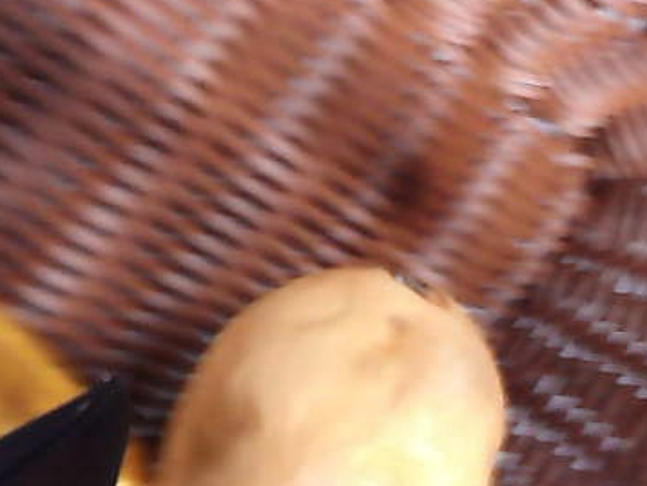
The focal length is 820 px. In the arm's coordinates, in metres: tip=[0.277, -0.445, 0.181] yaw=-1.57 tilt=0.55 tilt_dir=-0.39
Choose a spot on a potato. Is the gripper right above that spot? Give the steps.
Potato: at (336, 428)
Going straight down, the gripper lands at: (386, 395)
Offset right in the picture ~ -0.009 m
Offset up in the picture ~ -0.005 m
Picture right, in the arm's axes = (cos(yaw), sin(yaw)) = (cos(-1.57), sin(-1.57)) = (0.001, -1.000)
Picture up, in the arm's axes = (-sin(yaw), cos(yaw)) = (1.000, 0.001)
Move = offset right * picture right + offset up * picture up = -0.009 * (0.001, -1.000) + (-0.005) * (1.000, 0.001) = (-0.005, 0.009) m
Goal = tip + move = (0.277, -0.445) + (-0.005, 0.009) = (0.272, -0.436) m
Distance to move = sqrt((-0.005)**2 + 0.009**2) = 0.010 m
Lined up (within 0.02 m)? 0.010 < 0.02, so yes
